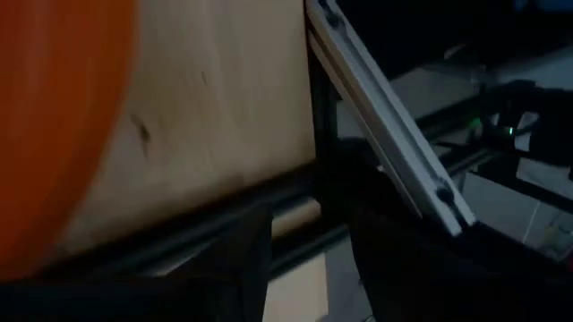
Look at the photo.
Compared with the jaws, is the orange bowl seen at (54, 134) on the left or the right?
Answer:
left
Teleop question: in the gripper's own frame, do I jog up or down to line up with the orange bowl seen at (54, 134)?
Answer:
up
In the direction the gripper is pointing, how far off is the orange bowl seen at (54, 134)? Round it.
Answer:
4 cm
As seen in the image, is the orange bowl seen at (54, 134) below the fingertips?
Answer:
no
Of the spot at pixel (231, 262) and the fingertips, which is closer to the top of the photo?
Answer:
the fingertips
